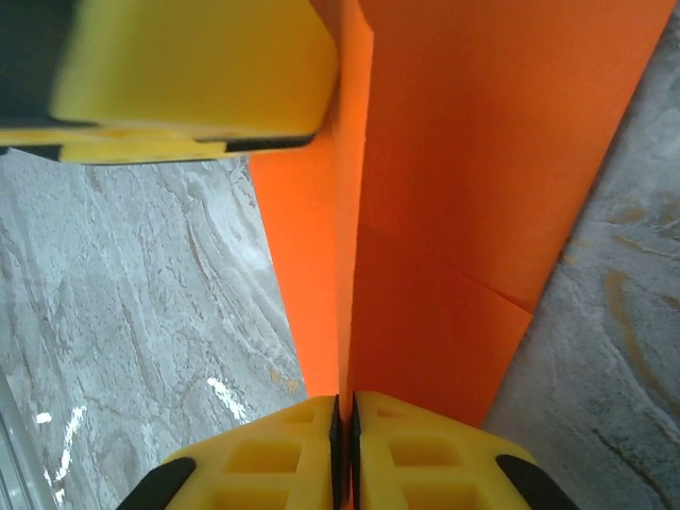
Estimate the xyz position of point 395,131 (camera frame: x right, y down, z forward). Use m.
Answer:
(0.013, -0.029, 0.097)

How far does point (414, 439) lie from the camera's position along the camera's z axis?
7.0cm

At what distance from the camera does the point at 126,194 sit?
7.28 inches

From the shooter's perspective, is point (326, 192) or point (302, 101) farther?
point (326, 192)

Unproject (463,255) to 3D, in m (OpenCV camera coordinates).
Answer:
(0.027, 0.000, 0.093)

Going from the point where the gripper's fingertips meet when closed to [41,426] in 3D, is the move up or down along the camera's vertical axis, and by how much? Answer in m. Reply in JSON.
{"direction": "down", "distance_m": 0.064}

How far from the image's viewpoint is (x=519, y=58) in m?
0.084

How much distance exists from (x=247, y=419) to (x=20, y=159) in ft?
0.840

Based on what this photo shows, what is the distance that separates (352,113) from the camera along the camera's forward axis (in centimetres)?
6.6

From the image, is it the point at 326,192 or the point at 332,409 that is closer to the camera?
the point at 332,409

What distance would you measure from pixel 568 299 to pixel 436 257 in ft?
0.093

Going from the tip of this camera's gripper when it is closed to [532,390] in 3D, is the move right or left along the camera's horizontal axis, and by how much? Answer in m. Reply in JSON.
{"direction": "right", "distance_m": 0.038}

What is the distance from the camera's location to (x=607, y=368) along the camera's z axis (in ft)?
0.249

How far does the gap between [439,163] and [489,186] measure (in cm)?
1.2

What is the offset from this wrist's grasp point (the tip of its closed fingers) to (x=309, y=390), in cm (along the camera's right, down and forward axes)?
(-1.0, 0.3, 2.5)

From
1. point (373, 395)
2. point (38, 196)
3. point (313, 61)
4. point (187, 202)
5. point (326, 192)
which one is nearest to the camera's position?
point (313, 61)

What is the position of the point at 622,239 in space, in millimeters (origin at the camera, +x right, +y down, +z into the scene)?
(51, -3, 75)

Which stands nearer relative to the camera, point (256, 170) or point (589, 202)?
point (589, 202)

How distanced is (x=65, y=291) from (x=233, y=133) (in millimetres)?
213

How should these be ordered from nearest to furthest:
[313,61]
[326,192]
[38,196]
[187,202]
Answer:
[313,61] < [326,192] < [187,202] < [38,196]

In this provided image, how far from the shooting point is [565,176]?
0.081 m

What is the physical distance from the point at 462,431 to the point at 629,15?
7.9 cm

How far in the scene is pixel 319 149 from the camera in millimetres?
112

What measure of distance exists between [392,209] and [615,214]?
45mm

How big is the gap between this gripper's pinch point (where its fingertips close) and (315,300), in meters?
0.034

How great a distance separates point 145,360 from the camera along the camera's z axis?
0.172 m

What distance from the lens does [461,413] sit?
0.092 m
